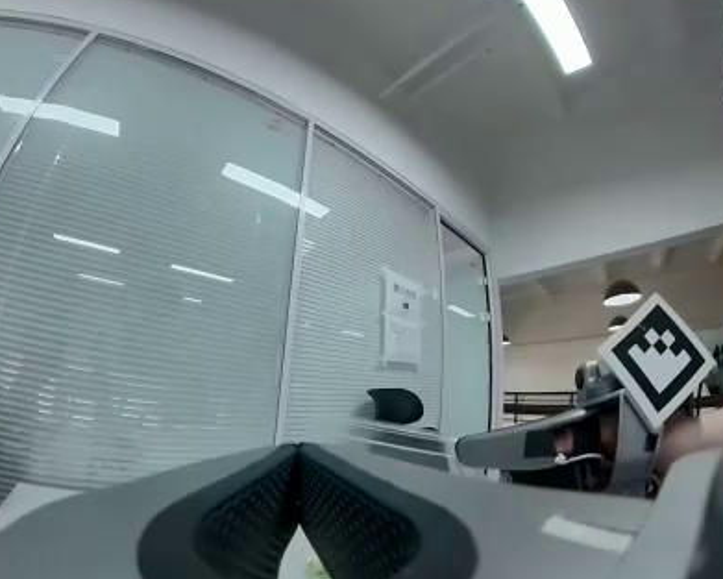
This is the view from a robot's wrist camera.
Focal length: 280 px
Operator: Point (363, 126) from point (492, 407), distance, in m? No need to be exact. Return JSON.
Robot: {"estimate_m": 2.5}
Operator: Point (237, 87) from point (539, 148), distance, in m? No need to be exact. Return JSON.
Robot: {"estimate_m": 3.1}
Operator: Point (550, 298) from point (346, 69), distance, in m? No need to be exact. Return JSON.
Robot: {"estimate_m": 4.6}
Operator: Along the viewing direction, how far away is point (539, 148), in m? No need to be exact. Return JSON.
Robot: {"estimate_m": 2.8}
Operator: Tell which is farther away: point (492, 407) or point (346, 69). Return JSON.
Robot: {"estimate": "point (492, 407)"}
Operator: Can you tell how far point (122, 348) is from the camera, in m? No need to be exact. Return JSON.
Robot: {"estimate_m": 0.6}
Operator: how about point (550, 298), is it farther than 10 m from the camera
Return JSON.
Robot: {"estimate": false}
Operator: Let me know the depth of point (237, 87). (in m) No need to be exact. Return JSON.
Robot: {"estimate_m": 1.1}
